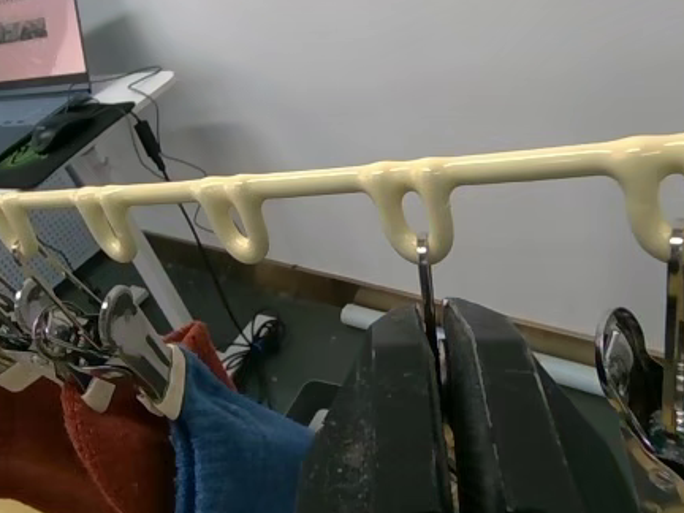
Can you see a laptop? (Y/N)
Y
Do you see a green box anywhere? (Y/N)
N
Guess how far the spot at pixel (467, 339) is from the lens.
~8.5 cm
